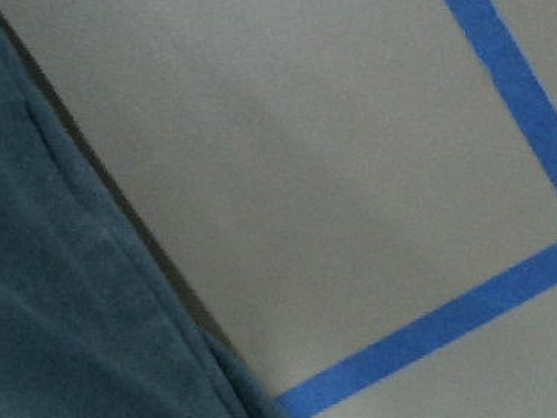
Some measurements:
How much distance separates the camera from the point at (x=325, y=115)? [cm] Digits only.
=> 18.7
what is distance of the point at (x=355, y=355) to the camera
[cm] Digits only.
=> 19.6
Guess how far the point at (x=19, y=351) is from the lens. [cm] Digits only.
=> 19.1
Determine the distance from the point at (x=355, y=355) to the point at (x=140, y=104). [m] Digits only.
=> 0.091
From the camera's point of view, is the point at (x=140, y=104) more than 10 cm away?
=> yes
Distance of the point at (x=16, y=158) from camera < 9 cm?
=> no
